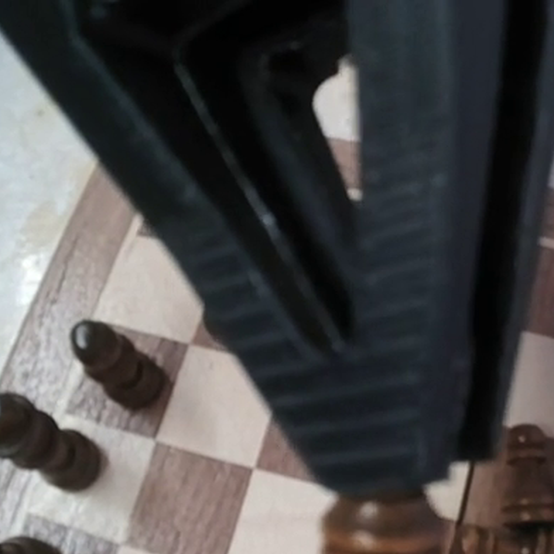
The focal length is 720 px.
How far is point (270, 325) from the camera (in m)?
0.076
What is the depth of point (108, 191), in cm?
23.3
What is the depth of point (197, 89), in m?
0.086
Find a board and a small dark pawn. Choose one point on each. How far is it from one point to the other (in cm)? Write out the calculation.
Board: at (202, 502), depth ~ 19.5 cm
Small dark pawn: at (130, 378), depth ~ 19.0 cm
Offset across the image ~ 3.9 cm
Depth offset = 19.5 - 19.0 = 0.5 cm
Total distance = sqrt(offset across the image**2 + depth offset**2) = sqrt(3.9**2 + 0.5**2) = 3.9 cm
